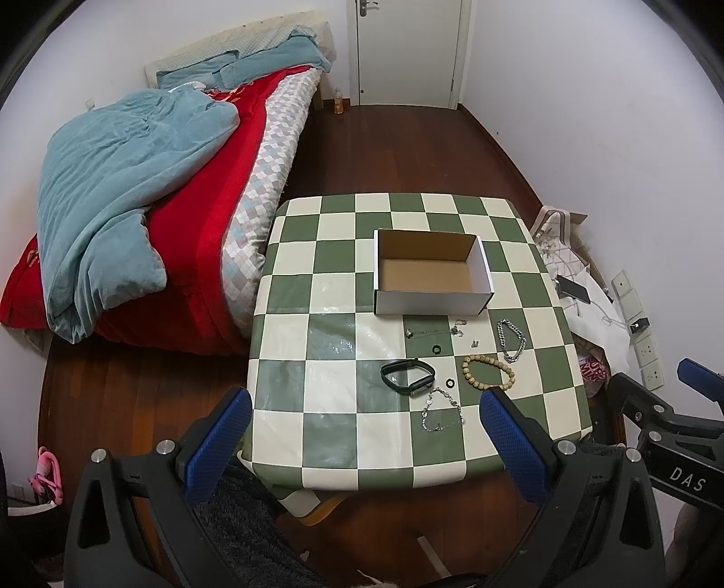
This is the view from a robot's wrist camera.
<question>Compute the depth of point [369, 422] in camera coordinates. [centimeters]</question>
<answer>The depth is 36.4cm.</answer>
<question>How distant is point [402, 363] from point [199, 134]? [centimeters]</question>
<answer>The distance is about 83.0cm.</answer>
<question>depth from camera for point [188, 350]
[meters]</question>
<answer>Looks like 0.658m.</answer>
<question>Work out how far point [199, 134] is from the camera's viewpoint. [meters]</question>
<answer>It's 0.595m away.</answer>
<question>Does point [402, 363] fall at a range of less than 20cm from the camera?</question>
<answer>No</answer>
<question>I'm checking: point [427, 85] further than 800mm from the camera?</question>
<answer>Yes</answer>
